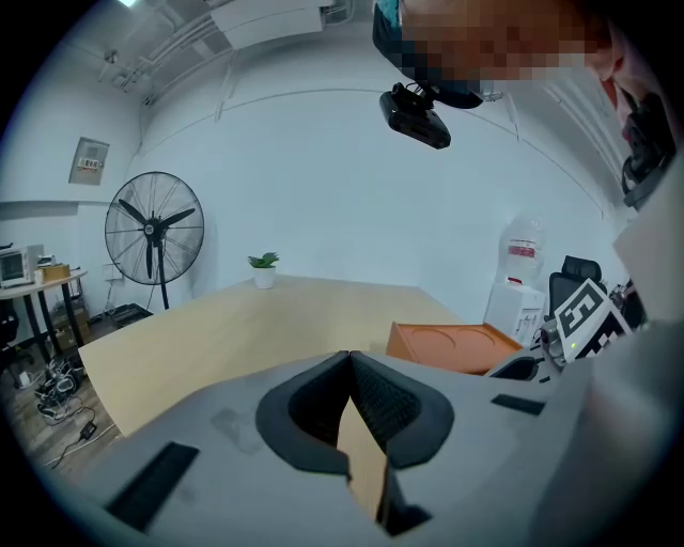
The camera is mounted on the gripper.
nearer of point 432,182 and the small potted plant: the small potted plant
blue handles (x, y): not in view
more distant: point 300,302 or point 468,222: point 468,222
